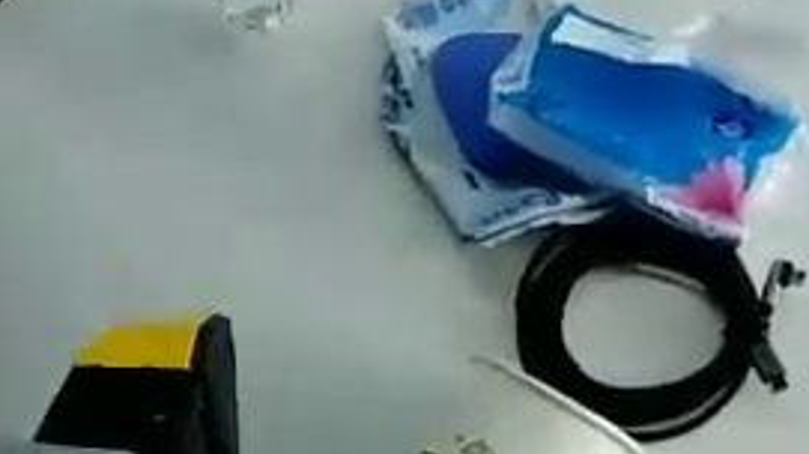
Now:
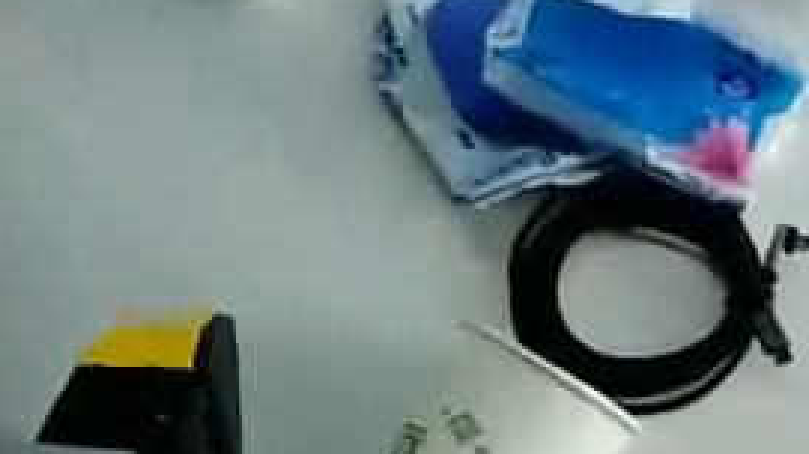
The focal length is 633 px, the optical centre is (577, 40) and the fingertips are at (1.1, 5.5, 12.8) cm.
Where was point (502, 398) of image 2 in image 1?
[511, 425]
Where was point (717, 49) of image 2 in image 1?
[714, 93]
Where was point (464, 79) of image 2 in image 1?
[470, 122]
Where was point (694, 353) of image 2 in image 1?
[693, 383]
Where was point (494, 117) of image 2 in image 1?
[500, 160]
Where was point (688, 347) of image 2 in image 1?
[687, 377]
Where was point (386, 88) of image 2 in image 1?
[393, 129]
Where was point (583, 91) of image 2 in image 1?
[586, 135]
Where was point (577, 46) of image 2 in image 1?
[580, 91]
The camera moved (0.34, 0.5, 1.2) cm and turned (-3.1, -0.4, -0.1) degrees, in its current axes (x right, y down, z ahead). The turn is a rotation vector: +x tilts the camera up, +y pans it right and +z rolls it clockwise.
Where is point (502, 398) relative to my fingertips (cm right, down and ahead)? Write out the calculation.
Same point in image 1: (511, 425)
Lens distortion: too large to triangulate
Estimated depth ≈ 16.4 cm
Right of the camera ≈ -2.2 cm
Down from the camera ≈ 10.5 cm
Offset = (right, down, depth) − fingertips = (-2.2, 10.5, 16.4) − (1.1, 5.5, 12.8) = (-3.3, 5.0, 3.6) cm
Between the fingers? no
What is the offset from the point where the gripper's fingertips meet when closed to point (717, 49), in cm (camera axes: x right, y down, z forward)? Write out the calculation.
Same point in image 1: (714, 93)
Lens distortion: small
With the camera's turn undone = (714, 93) rotated by (3.1, 0.4, 0.1) degrees = (718, 59)
Disparity in y = 59 − 49 = 10 px
Pixels from centre = 59 − 40 = 19 px
Depth = (focal length × move down − pixels from centre × move ahead) ÷ disparity = (633 × 0.5 − 19 × 1.2) ÷ 10 = (316.5 − 22.8) ÷ 10 = 293.7 ÷ 10 = 29.4 cm
Right of the camera = (x − centre x) × depth ÷ focal length = (717 − 577) × 29.4 ÷ 633 = 6.5 cm
Down from the camera = (y − centre y) × depth ÷ focal length = (49 − 40) × 29.4 ÷ 633 = 0.4 cm
Offset = (right, down, depth) − fingertips = (6.5, 0.4, 29.4) − (1.1, 5.5, 12.8) = (5.4, -5.1, 16.6) cm
Between the fingers? no
